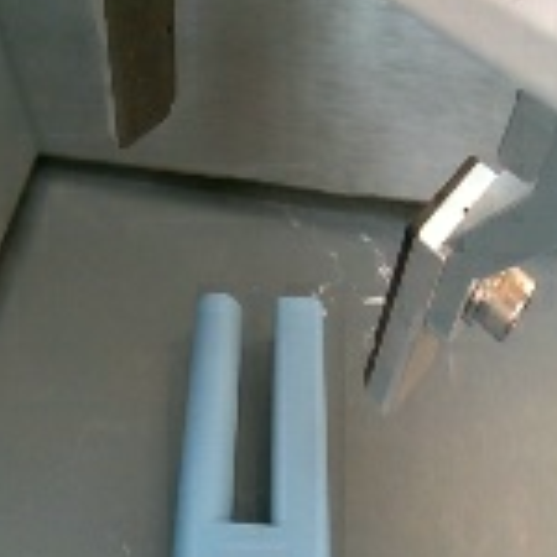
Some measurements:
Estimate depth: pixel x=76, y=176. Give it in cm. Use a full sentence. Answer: Seen from the camera, pixel x=76, y=176 lies at a depth of 29.7 cm.
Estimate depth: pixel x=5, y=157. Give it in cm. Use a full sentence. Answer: Seen from the camera, pixel x=5, y=157 lies at a depth of 27.5 cm.
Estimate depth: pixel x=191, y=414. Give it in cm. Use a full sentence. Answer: Seen from the camera, pixel x=191, y=414 lies at a depth of 21.1 cm.
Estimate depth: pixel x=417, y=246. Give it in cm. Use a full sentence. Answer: Seen from the camera, pixel x=417, y=246 lies at a depth of 11.3 cm.
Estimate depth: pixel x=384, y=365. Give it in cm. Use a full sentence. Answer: Seen from the camera, pixel x=384, y=365 lies at a depth of 13.3 cm.
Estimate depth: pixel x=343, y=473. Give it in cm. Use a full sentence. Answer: Seen from the camera, pixel x=343, y=473 lies at a depth of 22.2 cm.
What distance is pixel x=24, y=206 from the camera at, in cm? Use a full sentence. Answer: The distance between the camera and pixel x=24, y=206 comes out to 28.4 cm.
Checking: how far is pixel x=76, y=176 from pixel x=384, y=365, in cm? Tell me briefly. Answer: The 3D distance between pixel x=76, y=176 and pixel x=384, y=365 comes to 21.5 cm.
